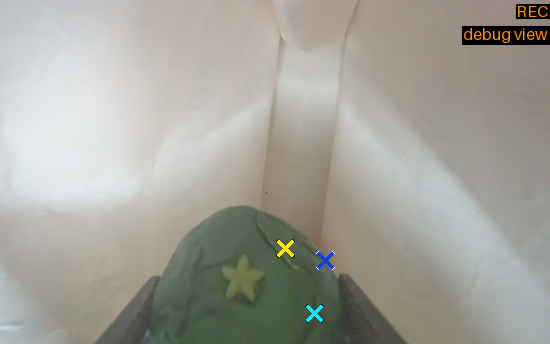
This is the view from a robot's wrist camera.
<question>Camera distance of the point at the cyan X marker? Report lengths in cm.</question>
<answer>about 7.4 centimetres</answer>
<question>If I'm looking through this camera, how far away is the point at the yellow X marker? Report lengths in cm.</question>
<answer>about 8.5 centimetres</answer>
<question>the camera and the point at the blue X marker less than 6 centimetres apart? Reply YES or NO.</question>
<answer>NO</answer>
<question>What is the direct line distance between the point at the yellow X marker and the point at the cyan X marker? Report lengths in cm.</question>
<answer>about 1.8 centimetres</answer>
